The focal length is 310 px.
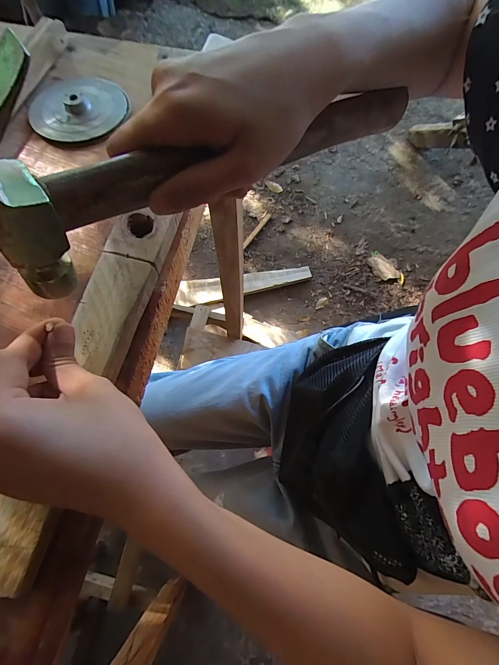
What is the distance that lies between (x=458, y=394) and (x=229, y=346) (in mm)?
856

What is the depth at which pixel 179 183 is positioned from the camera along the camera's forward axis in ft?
0.539

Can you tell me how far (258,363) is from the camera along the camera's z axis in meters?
0.455

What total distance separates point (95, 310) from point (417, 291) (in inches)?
49.81

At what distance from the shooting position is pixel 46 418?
147 mm

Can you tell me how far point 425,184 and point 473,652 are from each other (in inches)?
60.34

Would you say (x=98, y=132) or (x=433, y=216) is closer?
(x=98, y=132)

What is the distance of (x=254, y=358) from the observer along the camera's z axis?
1.542 ft

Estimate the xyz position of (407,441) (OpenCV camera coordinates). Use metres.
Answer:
(0.143, 0.099, 0.284)

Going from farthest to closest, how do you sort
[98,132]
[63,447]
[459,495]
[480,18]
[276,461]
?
[276,461], [98,132], [480,18], [459,495], [63,447]

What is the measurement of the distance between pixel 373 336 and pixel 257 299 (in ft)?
2.785

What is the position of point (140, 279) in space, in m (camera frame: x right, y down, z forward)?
(-0.080, -0.039, 0.229)

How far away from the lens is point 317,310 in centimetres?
122.6

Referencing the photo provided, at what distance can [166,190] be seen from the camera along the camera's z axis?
166 mm

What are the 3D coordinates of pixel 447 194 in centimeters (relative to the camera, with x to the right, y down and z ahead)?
(83.2, -58.0, 130.9)

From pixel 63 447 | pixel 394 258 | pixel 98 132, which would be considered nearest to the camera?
pixel 63 447

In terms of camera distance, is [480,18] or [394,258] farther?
[394,258]

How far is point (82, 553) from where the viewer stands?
7.68 inches

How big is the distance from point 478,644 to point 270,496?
0.887 ft

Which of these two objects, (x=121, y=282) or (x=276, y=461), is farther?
(x=276, y=461)

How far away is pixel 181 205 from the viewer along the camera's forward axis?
0.172 metres

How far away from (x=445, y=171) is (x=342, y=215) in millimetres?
488

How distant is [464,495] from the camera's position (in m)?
0.164
